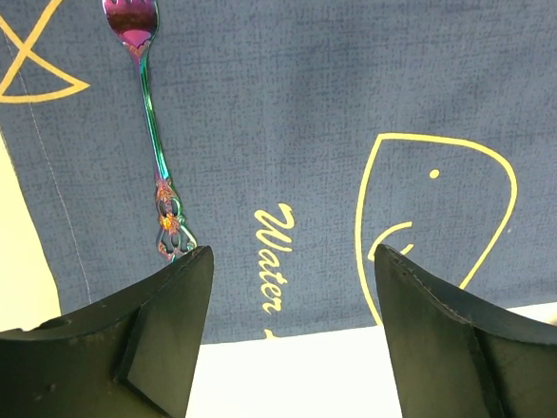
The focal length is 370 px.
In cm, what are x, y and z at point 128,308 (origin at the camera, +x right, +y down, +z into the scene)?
(-3.4, 2.3, 8.6)

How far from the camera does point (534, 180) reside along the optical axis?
0.249 m

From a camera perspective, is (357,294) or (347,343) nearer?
(357,294)

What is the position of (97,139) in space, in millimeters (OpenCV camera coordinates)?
(-104, -40, 215)

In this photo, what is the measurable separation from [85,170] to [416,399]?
21.0 centimetres

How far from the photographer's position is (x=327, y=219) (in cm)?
25.0

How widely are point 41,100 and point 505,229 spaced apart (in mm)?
311

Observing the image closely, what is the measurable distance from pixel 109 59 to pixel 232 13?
7.0cm

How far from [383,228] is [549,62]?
143mm

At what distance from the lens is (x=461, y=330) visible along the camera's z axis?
0.230 ft

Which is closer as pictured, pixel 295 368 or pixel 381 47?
pixel 381 47

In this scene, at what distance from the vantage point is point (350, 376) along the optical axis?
31.5 cm

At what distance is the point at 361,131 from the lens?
0.226m

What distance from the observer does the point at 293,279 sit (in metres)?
0.267

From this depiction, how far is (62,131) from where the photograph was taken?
212mm

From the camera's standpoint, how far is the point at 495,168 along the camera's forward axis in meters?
0.243

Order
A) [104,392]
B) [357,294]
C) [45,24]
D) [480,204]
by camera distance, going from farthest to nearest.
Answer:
[357,294] → [480,204] → [45,24] → [104,392]

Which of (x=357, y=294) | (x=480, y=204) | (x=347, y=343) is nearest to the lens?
(x=480, y=204)

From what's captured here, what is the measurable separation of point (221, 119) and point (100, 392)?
0.172m

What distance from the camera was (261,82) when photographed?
21.0cm

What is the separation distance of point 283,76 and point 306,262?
0.126 metres

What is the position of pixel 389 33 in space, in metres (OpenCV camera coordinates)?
(0.062, -0.098, 0.204)

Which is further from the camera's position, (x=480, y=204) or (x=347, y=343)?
(x=347, y=343)
